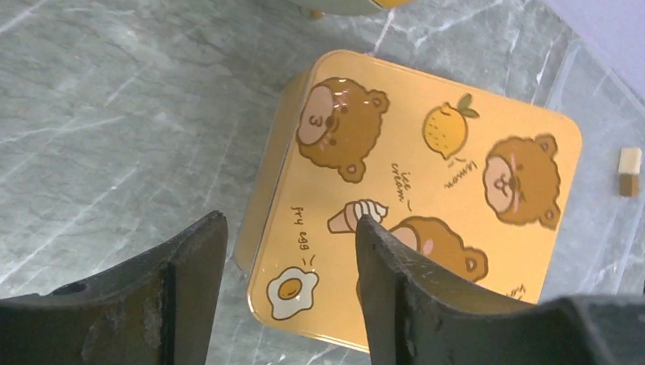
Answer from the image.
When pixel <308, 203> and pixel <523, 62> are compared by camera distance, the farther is pixel <523, 62>.
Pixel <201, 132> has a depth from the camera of 308mm.
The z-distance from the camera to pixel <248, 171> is 326mm.
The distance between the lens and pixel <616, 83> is 559mm.
